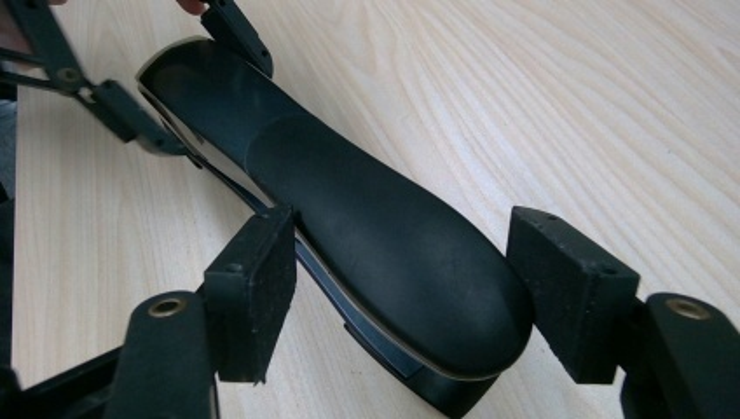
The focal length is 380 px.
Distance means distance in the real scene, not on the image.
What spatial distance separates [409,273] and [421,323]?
12mm

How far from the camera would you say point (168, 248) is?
8.16 inches

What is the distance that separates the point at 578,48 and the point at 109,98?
0.256 m

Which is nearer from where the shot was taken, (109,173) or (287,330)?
(287,330)

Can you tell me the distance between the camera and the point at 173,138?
170mm

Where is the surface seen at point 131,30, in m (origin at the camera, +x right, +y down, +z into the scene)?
(-0.182, -0.138, 0.289)

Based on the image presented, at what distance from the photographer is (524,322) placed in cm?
8.6

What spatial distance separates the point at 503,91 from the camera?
22.7 centimetres

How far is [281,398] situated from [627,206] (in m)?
0.191

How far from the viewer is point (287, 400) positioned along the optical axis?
0.554ft

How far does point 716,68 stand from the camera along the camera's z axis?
21.6cm

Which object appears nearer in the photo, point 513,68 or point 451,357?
point 451,357

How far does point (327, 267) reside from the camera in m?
0.100

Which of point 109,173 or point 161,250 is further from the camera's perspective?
point 109,173

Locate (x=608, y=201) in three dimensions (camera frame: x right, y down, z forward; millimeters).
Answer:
(122, -5, 191)

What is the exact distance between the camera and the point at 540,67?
231 mm

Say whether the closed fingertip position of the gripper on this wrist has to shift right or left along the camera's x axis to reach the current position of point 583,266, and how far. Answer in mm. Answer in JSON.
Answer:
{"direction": "right", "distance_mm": 32}

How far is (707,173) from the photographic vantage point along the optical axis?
191mm

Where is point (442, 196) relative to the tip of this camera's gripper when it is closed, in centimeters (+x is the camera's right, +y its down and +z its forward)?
(3.1, -1.6, 9.0)

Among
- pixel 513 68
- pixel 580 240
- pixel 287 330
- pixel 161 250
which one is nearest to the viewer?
pixel 580 240

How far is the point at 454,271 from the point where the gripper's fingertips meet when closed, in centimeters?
2.6

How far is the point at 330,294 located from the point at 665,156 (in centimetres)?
18.8

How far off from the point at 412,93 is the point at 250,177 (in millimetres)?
132

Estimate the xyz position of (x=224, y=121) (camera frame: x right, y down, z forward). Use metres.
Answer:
(-0.058, -0.036, 0.151)

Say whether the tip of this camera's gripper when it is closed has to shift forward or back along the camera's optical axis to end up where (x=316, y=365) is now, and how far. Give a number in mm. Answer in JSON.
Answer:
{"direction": "forward", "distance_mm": 61}

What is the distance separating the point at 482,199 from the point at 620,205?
0.223 feet

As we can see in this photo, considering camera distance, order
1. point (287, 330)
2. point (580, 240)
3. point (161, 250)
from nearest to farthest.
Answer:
point (580, 240), point (287, 330), point (161, 250)
